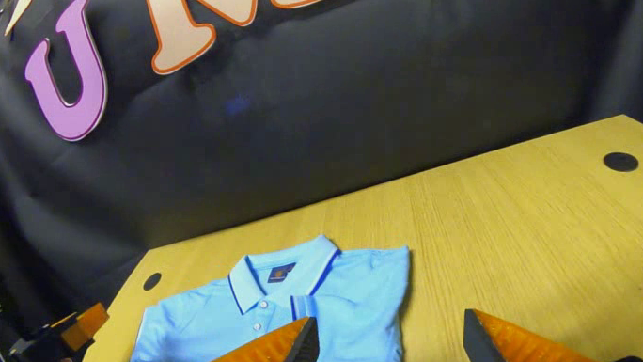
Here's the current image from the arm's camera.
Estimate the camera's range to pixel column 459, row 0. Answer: about 31.7 cm
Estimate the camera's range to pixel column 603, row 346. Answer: about 11.2 cm
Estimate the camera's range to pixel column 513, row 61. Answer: about 35.0 cm
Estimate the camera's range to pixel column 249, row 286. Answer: about 36.9 cm
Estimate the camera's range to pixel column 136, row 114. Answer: about 43.5 cm
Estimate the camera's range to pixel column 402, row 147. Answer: about 44.0 cm
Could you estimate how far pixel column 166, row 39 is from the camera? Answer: about 36.7 cm
